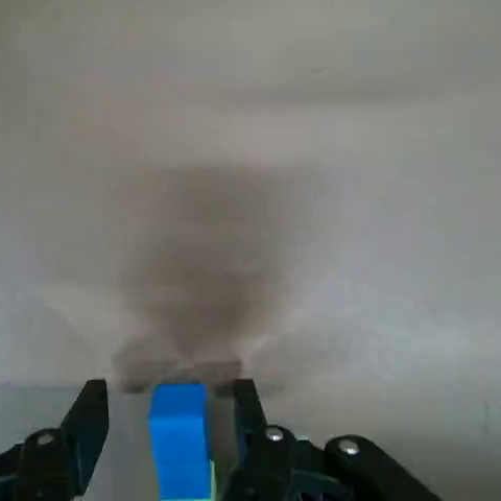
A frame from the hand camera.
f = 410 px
Where is the blue magnetic cube at (179,433) vertically relative to where my hand is pointing, in the wrist camera image (inches)? down: 0.1
Estimate how far from the lens the blue magnetic cube at (179,433) is. Measure in inches. Just the number. 5.2
